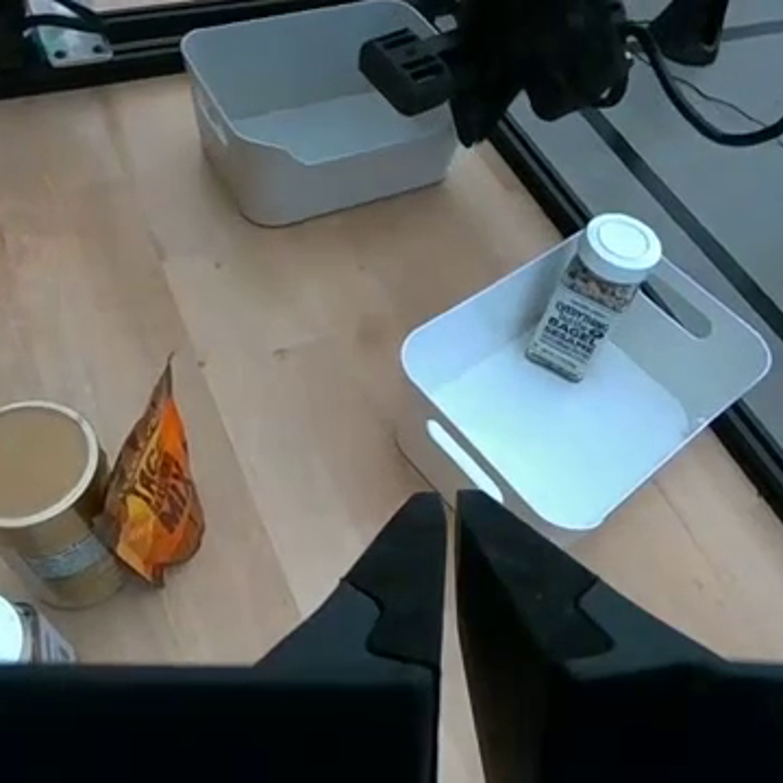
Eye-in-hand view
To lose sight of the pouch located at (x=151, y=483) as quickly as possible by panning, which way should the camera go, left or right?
Right
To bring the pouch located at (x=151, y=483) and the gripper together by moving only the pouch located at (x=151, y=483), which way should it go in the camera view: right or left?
Right
